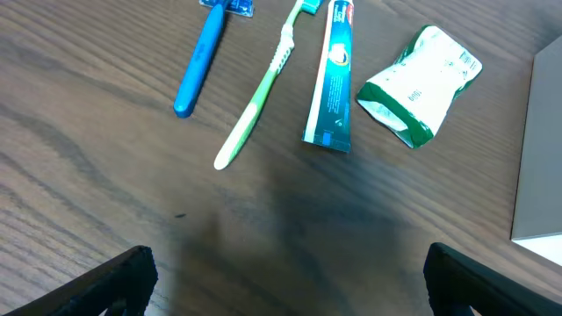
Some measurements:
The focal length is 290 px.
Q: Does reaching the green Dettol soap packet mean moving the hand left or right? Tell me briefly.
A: Right.
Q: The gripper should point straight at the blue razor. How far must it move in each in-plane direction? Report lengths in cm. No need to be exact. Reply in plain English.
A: 6 cm to the left and 4 cm up in the tool frame.
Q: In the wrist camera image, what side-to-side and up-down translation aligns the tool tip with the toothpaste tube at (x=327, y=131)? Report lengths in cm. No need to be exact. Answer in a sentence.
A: The offset is 3 cm to the right and 0 cm up.
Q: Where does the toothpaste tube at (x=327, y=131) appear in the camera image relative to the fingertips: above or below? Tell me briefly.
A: In the camera image, the toothpaste tube at (x=327, y=131) is above the fingertips.
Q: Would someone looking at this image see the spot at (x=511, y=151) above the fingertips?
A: Yes.
